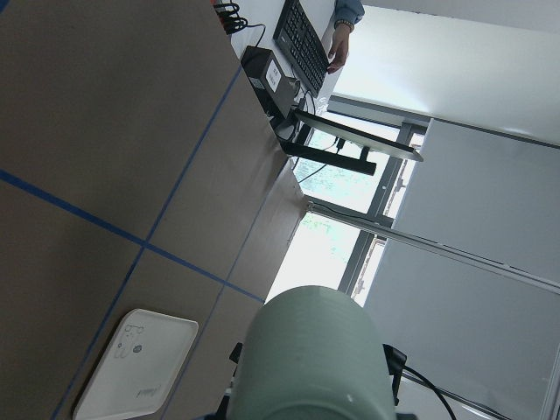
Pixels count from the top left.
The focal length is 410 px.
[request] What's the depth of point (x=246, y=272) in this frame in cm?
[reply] Approximately 118.7 centimetres.
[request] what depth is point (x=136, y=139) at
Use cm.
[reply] Its depth is about 61.8 centimetres.
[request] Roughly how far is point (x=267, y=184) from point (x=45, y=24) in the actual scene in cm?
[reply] It's about 72.5 centimetres.
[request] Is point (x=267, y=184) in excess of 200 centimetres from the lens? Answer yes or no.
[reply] no
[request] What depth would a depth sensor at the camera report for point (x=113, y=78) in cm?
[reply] About 54.2 centimetres from the camera.
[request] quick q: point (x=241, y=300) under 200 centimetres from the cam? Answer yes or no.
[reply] yes
